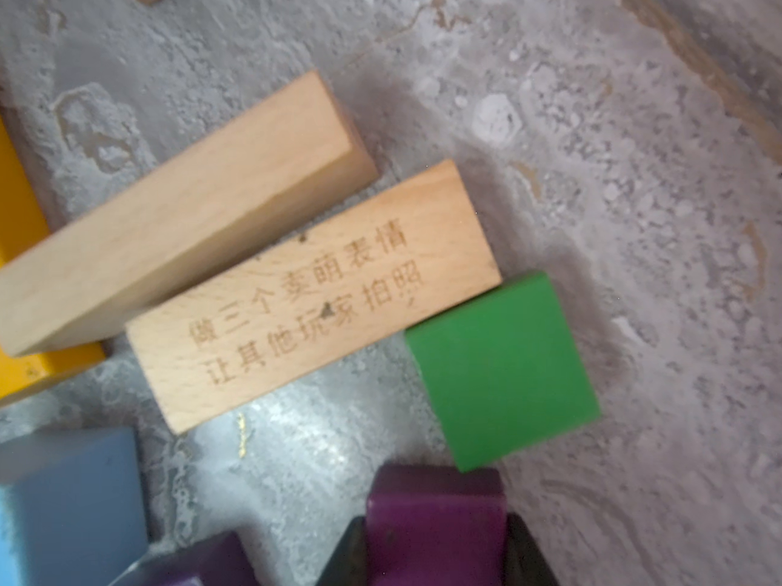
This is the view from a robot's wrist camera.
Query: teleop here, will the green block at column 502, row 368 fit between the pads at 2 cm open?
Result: No
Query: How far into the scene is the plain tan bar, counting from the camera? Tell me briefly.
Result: Roughly 7.2 cm.
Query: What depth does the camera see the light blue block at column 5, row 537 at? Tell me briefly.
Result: Estimated at 7.3 cm.
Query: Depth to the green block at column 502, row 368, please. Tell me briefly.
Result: Its depth is about 8.0 cm.
